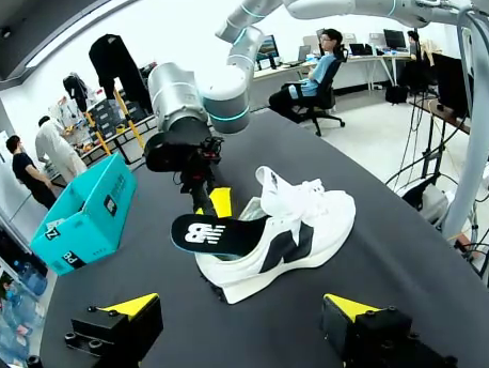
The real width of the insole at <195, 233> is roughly 5.0 centimeters.
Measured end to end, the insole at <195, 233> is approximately 12.5 centimeters.
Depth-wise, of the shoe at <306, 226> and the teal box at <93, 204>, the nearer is the shoe.
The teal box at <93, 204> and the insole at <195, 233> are 40.0 centimeters apart.
